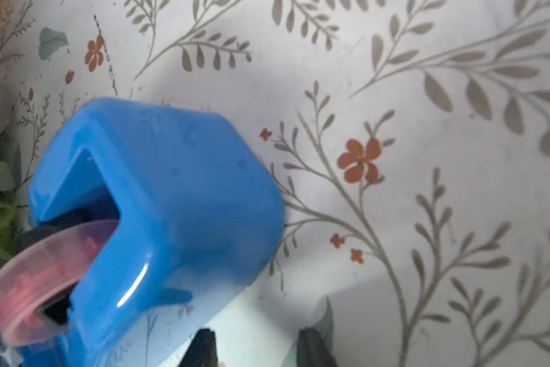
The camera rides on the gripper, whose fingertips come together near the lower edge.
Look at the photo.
Q1. How far is the blue tape dispenser from my fingertips? I need it in cm. No need to be exact.
A1. The blue tape dispenser is located 5 cm from the end effector's fingertips.

